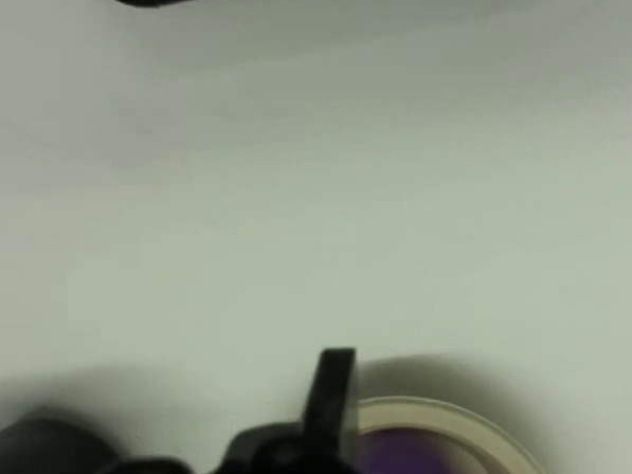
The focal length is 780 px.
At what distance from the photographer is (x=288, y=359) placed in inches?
16.64

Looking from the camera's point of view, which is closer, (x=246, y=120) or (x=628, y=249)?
(x=628, y=249)

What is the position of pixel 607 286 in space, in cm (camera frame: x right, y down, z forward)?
(14.5, 2.4, 37.1)

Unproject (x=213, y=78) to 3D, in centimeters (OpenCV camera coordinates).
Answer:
(-5.0, -7.9, 40.3)

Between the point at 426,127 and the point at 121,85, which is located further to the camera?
the point at 121,85

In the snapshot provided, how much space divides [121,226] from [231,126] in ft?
0.27

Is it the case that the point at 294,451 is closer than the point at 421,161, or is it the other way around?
the point at 294,451

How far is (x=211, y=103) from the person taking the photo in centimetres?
40.6

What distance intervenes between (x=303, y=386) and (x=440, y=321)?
85 millimetres

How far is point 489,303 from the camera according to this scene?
389 mm

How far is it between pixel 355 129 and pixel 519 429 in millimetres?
178

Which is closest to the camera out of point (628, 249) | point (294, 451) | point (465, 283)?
point (294, 451)

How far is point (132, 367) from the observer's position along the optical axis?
44.7 centimetres

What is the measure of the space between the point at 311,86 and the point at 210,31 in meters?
0.06

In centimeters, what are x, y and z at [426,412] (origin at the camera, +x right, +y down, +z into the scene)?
(5.8, 9.2, 39.8)

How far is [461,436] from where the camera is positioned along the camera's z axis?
396 millimetres

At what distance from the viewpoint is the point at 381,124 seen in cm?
38.5

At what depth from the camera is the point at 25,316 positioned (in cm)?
45.7

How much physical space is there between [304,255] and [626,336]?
17.0cm

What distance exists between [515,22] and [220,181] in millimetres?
167

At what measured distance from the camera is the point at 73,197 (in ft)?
1.43

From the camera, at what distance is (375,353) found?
0.41 meters

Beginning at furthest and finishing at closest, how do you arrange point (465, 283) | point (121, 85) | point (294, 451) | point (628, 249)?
point (121, 85)
point (465, 283)
point (628, 249)
point (294, 451)
